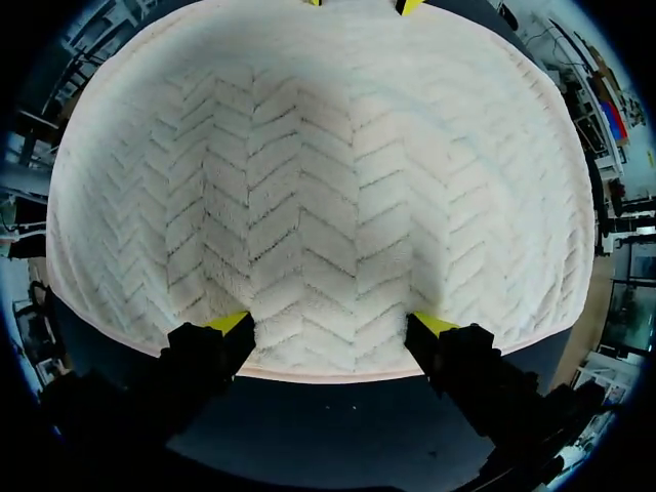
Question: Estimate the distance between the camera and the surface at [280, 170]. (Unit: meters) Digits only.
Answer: 0.100

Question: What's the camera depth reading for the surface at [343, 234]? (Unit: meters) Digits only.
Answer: 0.101

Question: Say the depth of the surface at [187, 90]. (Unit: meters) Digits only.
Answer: 0.098

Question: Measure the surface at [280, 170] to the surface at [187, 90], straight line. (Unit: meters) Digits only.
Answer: 0.107

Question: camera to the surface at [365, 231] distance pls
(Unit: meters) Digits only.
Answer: 0.101

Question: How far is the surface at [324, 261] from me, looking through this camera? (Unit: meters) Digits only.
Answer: 0.101

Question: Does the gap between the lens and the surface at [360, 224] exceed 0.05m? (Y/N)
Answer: Y

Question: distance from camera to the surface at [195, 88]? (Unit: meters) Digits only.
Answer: 0.098

